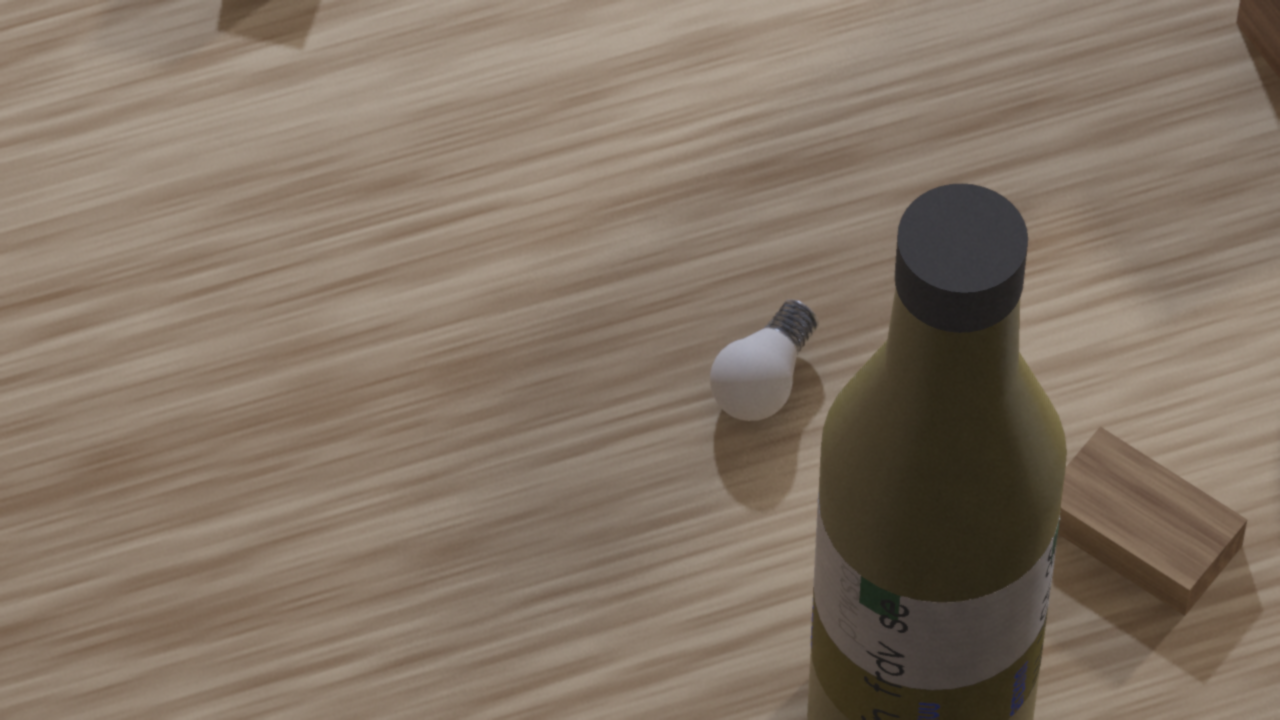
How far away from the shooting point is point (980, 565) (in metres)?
1.255

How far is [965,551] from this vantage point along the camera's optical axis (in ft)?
4.094

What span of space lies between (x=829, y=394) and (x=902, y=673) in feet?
0.499

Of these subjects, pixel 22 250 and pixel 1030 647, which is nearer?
pixel 1030 647

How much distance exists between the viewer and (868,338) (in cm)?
144.5

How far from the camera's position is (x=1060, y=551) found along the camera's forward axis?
4.620 feet

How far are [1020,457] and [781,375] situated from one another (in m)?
0.187

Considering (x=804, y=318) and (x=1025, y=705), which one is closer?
(x=1025, y=705)

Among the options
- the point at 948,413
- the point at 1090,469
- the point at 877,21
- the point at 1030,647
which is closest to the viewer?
the point at 948,413

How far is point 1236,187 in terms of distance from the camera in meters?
1.472

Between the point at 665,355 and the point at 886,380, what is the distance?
219 mm

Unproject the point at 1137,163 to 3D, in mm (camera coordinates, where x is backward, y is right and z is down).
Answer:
(-1476, 142, -56)

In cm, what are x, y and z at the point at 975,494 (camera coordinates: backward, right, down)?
(-123.8, 8.0, 3.2)

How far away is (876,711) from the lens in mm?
1322

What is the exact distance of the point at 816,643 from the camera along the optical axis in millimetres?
1331

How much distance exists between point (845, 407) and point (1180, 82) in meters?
0.276

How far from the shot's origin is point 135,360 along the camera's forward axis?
144.2 cm

